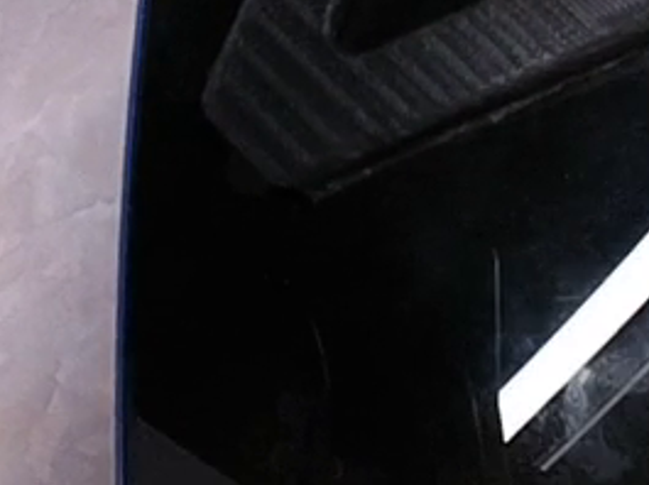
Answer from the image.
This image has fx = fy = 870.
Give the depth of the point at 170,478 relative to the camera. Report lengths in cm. 9.3 centimetres
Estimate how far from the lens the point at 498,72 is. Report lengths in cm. 8.4 centimetres
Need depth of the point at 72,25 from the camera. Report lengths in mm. 287 millimetres
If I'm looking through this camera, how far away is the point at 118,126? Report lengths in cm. 25.8 centimetres
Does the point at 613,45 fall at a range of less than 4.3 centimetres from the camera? no
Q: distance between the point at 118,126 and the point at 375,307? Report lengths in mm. 184 millimetres
